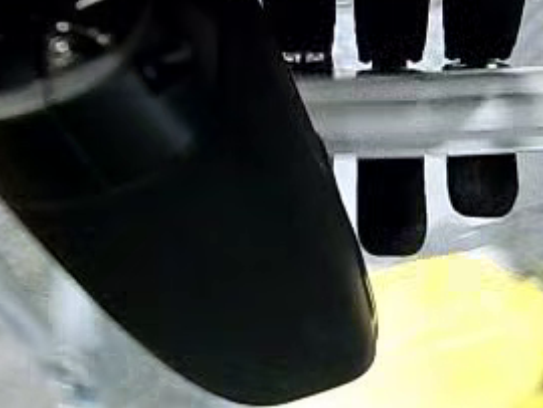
Operator: Work out which of the point at [336, 282] and the point at [218, 71] is closer to the camera.
Robot: The point at [218, 71].
Operator: Compute the depth of the point at [499, 127] in camera coordinates.
Robot: 4.0 inches.
Operator: depth from camera for the point at [499, 159]
Robot: 4.5 inches.
Operator: How far back from the lens is the point at [109, 220]?
Robot: 2.8 inches.
Operator: From the camera, how far is the point at [121, 157]?
Robot: 2.6 inches.
